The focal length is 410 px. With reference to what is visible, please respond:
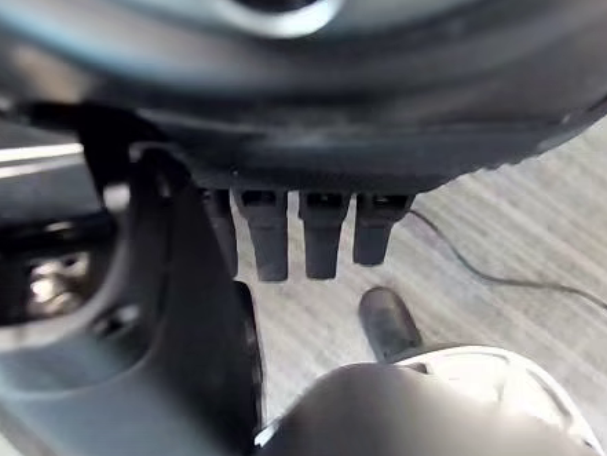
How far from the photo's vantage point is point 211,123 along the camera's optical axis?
6.1 cm

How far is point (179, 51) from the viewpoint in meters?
0.053

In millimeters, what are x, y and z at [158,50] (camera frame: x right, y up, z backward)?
(-18, 22, -53)

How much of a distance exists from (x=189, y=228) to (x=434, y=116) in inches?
1.62

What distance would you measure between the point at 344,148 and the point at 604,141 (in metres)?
0.679

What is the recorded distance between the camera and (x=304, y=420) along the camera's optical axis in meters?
0.068

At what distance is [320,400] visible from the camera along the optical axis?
7.1cm

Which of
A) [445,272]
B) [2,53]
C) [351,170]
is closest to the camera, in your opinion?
[2,53]

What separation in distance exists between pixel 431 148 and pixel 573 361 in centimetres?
65.3

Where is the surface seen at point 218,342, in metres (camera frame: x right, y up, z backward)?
(-0.013, -0.018, -0.065)

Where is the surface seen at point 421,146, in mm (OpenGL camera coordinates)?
(20, 14, -70)

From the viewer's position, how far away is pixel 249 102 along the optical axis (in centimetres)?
5.9

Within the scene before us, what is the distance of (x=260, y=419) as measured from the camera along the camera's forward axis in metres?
0.080

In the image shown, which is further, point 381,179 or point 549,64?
point 381,179

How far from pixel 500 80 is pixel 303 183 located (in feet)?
0.130

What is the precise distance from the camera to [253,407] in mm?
76

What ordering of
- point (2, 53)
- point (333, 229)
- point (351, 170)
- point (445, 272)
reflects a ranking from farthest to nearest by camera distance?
point (445, 272) → point (333, 229) → point (351, 170) → point (2, 53)

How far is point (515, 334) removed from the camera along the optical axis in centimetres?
58.1

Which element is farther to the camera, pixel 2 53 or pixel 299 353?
pixel 299 353

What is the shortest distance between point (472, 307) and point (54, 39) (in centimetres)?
62.0

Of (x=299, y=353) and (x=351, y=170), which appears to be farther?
(x=299, y=353)

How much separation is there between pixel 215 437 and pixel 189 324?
2.5cm

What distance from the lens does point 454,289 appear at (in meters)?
0.592
